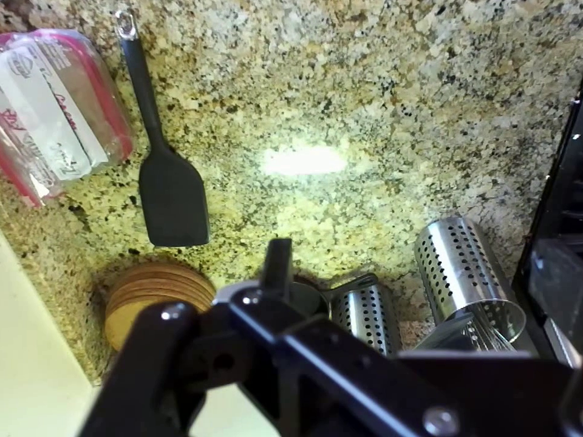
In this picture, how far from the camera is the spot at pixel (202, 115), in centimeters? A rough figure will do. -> Around 61 cm.
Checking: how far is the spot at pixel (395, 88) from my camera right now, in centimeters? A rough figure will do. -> The spot at pixel (395, 88) sits about 58 cm away.
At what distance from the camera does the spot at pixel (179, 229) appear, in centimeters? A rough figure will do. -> 71 cm or so.
